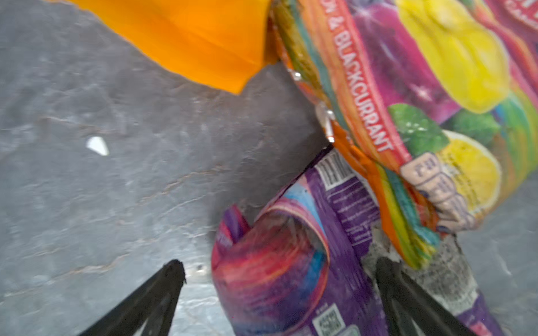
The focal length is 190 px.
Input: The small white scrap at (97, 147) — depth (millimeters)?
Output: 120 millimeters
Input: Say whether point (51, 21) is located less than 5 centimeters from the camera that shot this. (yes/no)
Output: no
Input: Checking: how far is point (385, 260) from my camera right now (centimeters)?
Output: 8.2 centimeters
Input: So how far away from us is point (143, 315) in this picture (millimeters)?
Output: 79 millimeters
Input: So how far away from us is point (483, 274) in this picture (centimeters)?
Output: 11.6 centimeters
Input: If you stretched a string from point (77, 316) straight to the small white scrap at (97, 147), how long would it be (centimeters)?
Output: 9.8 centimeters
